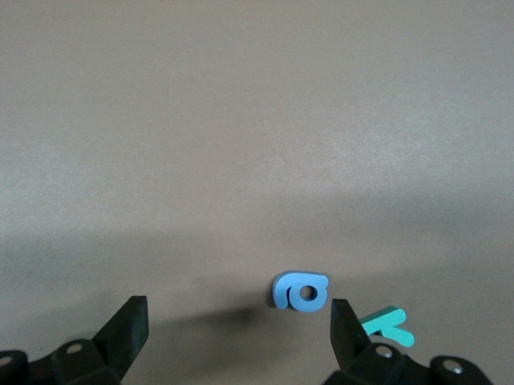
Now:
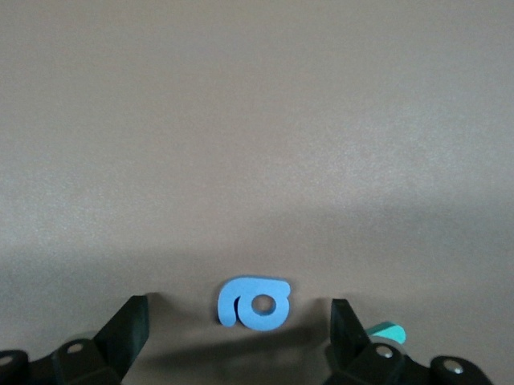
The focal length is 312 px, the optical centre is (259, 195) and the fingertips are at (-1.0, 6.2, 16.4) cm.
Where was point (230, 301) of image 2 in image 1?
[284, 290]
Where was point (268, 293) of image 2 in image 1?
[312, 285]
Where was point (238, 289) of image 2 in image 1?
[290, 282]
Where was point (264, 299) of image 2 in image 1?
[308, 289]
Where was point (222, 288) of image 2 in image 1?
[276, 281]
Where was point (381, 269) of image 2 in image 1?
[388, 254]
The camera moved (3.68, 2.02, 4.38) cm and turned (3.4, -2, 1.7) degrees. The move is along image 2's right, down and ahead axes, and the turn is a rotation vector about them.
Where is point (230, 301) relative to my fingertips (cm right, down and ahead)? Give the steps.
Same point in image 1: (284, 290)
Lens distortion: small
Without the rotation = (284, 290) rotated by (-3.4, 2, -1.7) degrees = (299, 310)
Shift in x = 299 - 230 = 69 px
Pixels from centre = 299 - 259 = 40 px
Depth = (focal length * move right - pixels from centre * move ahead) / shift = (312 * 3.68 - 40 * 4.38) / 69 = (1148.16 - 175.2) / 69 = 972.96 / 69 = 14.1 cm
Right of the camera = (x - centre x) * depth / focal length = (230 - 259) * 14.1 / 312 = -1.3 cm
Down from the camera = (y - centre y) * depth / focal length = (301 - 195) * 14.1 / 312 = 4.8 cm
From the fingertips = (right, down, depth) - fingertips = (-1.3, 4.8, 14.1) - (-1.0, 6.2, 16.4) = (-0.3, -1.4, -2.3) cm
Between the fingers? maybe
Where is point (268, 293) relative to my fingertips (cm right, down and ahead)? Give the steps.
Same point in image 1: (312, 285)
Lens distortion: small
Without the rotation = (312, 285) rotated by (-3.4, 2, -1.7) degrees = (327, 304)
Shift in x = 327 - 268 = 59 px
Pixels from centre = 327 - 259 = 68 px
Depth = (focal length * move right - pixels from centre * move ahead) / shift = (312 * 3.68 - 68 * 4.38) / 59 = (1148.16 - 297.84) / 59 = 850.32 / 59 = 14.4 cm
Right of the camera = (x - centre x) * depth / focal length = (268 - 259) * 14.4 / 312 = 0.4 cm
Down from the camera = (y - centre y) * depth / focal length = (293 - 195) * 14.4 / 312 = 4.5 cm
From the fingertips = (right, down, depth) - fingertips = (0.4, 4.5, 14.4) - (-1.0, 6.2, 16.4) = (1.4, -1.7, -2.0) cm
Between the fingers? no
